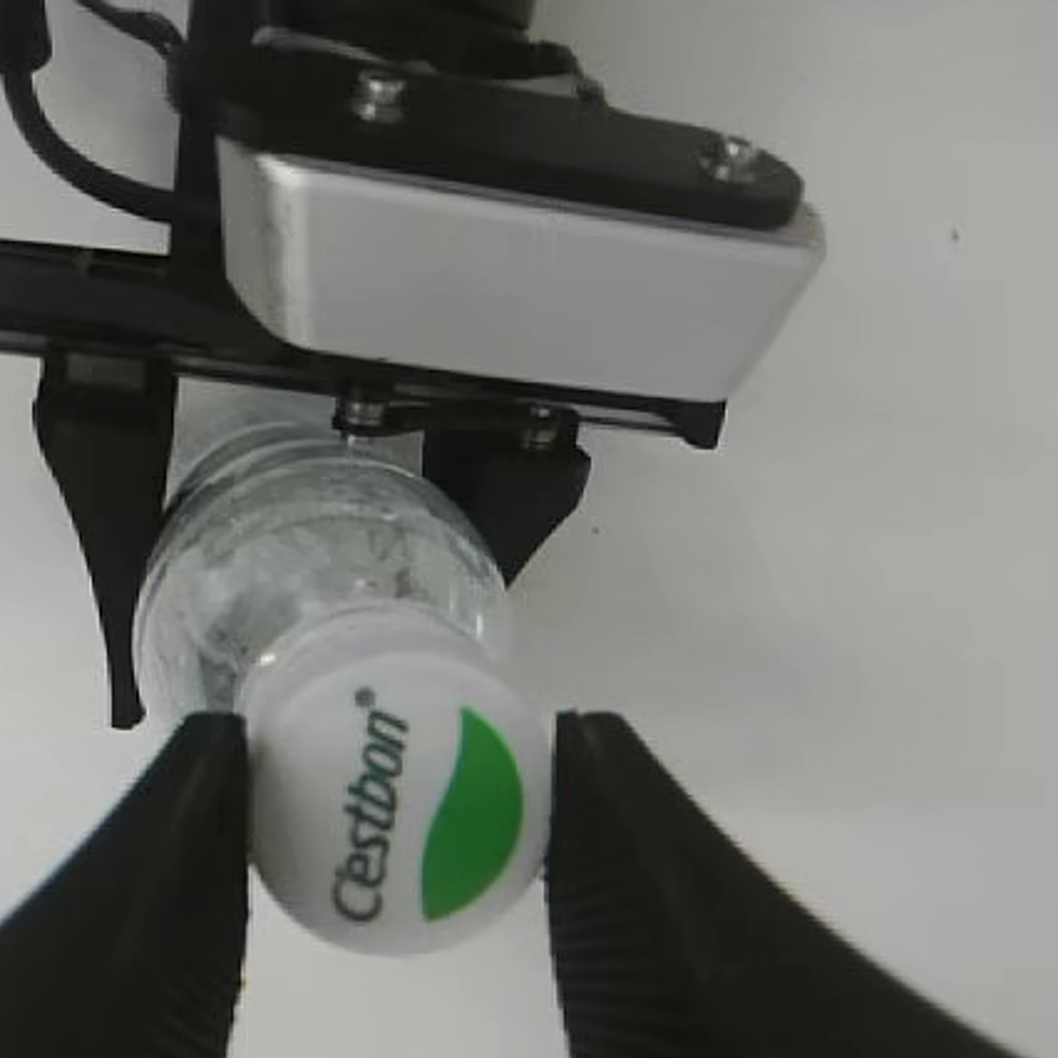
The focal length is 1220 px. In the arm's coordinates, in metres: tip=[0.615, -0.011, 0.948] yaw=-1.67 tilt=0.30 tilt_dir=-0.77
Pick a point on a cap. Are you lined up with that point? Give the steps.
Cap: at (403, 800)
Where the gripper would land: (404, 805)
Offset right in the picture ≈ -0.003 m
Offset up in the picture ≈ 0.008 m
Picture right, in the arm's axes = (cos(yaw), sin(yaw)) = (cos(-1.67), sin(-1.67)) = (-0.099, -0.995)
Picture up, in the arm's axes = (-sin(yaw), cos(yaw)) = (0.995, -0.099)
Move = offset right × picture right + offset up × picture up = -0.003 × (-0.099, -0.995) + 0.008 × (0.995, -0.099) = (0.008, 0.002) m
Goal = tip + move = (0.615, -0.011) + (0.008, 0.002) = (0.623, -0.009) m
Length of the move = √(0.008² + 0.002²) = 0.008 m
Lined up (within 0.02 m)? 0.008 < 0.02, so yes
